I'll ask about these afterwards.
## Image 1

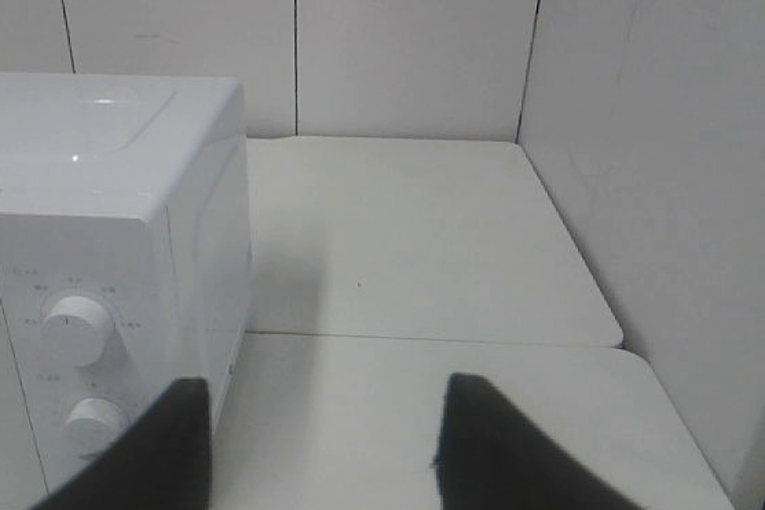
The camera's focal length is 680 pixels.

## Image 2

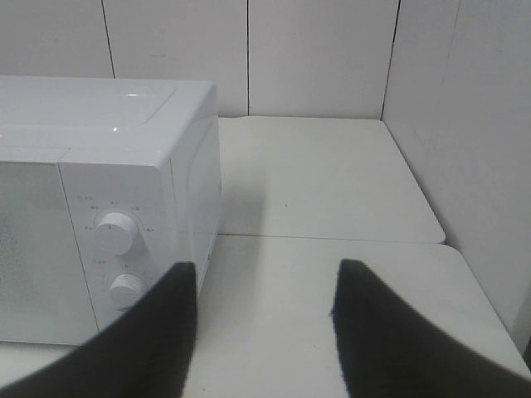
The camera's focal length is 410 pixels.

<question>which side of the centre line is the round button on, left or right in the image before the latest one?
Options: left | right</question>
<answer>left</answer>
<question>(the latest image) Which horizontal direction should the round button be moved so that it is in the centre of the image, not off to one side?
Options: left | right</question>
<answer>right</answer>
